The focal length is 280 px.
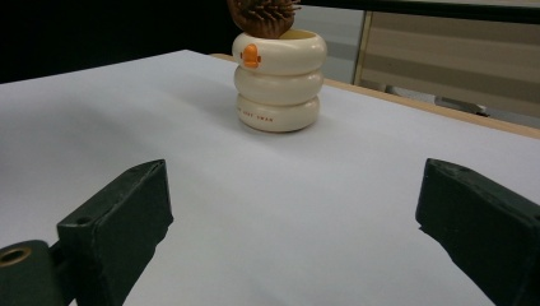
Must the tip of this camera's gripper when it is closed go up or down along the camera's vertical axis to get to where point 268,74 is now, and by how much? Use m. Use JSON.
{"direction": "up", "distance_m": 0.089}

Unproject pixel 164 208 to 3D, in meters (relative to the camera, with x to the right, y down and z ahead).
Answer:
(-0.035, 0.018, 0.092)

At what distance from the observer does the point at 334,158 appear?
10.84 inches

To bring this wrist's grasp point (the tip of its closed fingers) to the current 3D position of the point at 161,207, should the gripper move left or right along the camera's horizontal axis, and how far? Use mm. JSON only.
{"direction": "left", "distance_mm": 44}

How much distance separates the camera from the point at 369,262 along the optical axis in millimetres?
176

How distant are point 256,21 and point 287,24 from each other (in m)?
0.038

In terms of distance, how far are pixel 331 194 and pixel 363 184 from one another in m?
0.034

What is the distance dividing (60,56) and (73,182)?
739mm

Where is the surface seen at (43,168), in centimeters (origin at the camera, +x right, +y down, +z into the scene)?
(-20.4, 1.4, 24.9)

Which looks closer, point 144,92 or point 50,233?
point 50,233

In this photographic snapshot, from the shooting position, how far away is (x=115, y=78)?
46.6cm

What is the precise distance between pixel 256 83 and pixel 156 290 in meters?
0.206

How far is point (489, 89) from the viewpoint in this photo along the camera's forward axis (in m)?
1.151

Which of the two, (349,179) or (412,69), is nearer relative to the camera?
(349,179)

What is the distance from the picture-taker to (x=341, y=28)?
4.577 ft

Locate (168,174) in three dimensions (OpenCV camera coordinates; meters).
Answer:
(-0.090, 0.018, 0.249)

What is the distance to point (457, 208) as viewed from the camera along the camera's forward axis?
77 millimetres

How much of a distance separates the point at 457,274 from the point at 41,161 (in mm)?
350

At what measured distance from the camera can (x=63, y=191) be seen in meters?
0.223

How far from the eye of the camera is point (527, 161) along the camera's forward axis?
0.280 m

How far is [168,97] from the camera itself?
15.77 inches

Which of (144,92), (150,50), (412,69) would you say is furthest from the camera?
(412,69)

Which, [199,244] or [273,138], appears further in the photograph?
[273,138]

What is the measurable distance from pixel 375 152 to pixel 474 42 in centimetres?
118.4

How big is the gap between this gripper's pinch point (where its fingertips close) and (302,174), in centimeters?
14.3

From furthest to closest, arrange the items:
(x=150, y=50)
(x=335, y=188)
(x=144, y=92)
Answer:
(x=150, y=50) > (x=144, y=92) > (x=335, y=188)

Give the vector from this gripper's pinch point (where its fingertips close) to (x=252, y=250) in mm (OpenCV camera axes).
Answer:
(-19, 55, 68)
